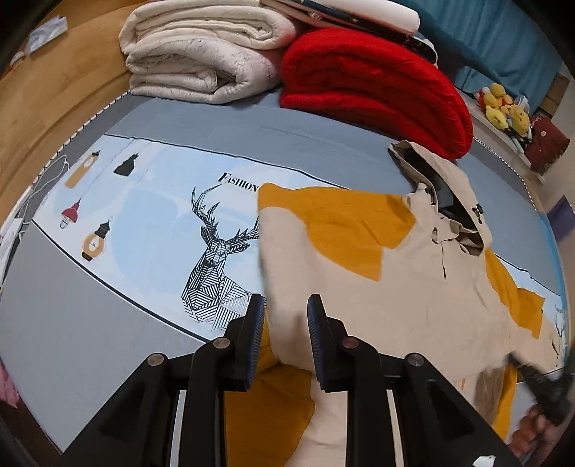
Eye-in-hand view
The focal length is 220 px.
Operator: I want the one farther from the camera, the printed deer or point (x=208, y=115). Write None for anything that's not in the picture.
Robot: point (x=208, y=115)
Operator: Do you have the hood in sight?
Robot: yes
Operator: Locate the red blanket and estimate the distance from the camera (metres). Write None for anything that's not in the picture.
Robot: (x=373, y=96), 0.429 meters
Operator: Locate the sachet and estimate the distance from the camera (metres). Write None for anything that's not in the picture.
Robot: None
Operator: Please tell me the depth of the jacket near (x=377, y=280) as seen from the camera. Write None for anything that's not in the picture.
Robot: approx. 0.279 meters
